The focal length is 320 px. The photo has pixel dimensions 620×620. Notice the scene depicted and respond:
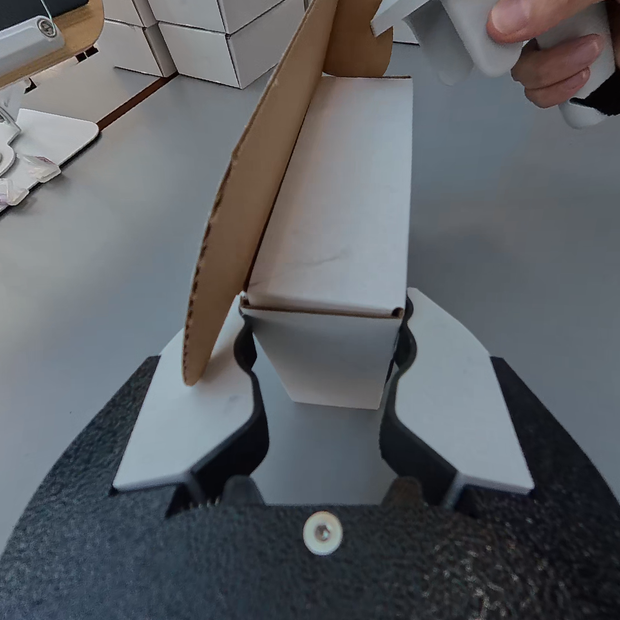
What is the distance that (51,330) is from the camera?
0.778 ft

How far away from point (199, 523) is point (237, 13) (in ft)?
1.534

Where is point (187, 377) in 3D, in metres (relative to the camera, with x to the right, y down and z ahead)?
(-0.030, 0.017, 0.079)

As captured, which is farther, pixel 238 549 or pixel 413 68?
pixel 413 68

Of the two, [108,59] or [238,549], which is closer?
[238,549]

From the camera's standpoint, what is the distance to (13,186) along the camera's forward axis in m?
0.317

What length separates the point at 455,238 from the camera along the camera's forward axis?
242mm

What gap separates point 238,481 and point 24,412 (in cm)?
22.2

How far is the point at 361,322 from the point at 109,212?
299 millimetres

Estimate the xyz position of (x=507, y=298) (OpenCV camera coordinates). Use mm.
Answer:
(136, -8, 209)

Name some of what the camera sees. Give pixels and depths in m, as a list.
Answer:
- grey table (71, 307): 0.247 m
- white stand (2, 144): 0.371 m
- long white cardboard box (336, 193): 0.122 m

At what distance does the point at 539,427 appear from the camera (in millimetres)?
66

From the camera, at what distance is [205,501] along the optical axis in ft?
0.216

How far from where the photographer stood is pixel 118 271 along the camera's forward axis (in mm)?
262

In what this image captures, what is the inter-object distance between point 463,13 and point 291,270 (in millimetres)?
144

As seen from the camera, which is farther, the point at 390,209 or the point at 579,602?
the point at 390,209

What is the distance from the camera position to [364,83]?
15.7 centimetres

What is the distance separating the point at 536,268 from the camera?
0.717 ft
